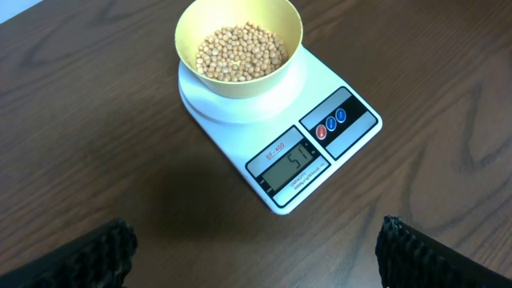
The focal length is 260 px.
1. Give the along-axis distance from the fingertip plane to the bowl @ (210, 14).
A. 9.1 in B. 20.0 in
A.
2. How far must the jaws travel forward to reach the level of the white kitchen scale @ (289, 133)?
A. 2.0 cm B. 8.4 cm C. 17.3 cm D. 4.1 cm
C.
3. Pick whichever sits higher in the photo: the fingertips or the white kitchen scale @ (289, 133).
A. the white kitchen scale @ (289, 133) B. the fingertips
A.
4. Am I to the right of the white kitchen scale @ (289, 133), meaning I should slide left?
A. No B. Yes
A.
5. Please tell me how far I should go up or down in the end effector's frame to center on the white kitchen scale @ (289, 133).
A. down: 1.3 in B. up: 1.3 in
A.
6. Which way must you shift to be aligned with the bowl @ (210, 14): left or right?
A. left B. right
A.
